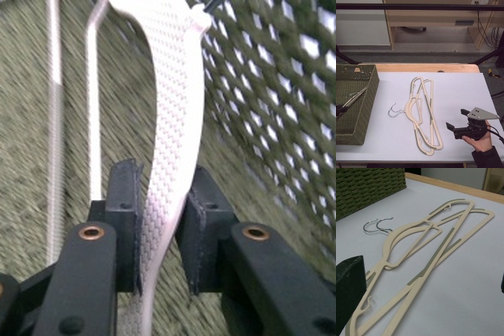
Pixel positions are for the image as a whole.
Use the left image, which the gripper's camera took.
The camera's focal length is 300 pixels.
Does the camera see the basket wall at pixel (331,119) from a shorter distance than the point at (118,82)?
Yes
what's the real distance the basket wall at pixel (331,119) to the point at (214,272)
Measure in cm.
I get 9.4cm.
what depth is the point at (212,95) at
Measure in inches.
7.9in.
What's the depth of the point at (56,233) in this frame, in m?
I'd say 0.174m.
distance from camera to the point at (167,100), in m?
Roughly 0.091m.
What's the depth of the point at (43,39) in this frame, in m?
About 0.232m from the camera.
